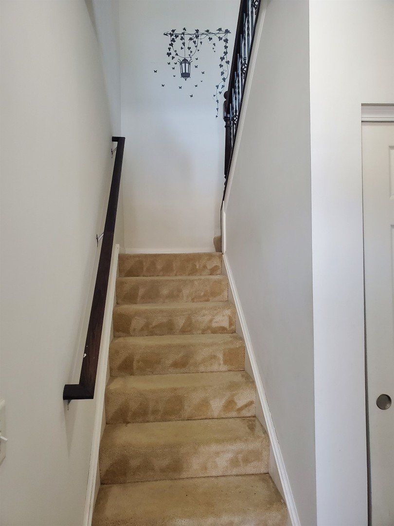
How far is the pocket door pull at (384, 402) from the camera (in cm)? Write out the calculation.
Opposite edges: (383, 393), (383, 410)
True span ≈ 6.4 cm
Span in pixels = 410 - 393 = 17 px
Focal length ≈ 390 px
Distance = focal length × true span / span in pixels = 390 × 6.4 / 17 = 146.8 cm
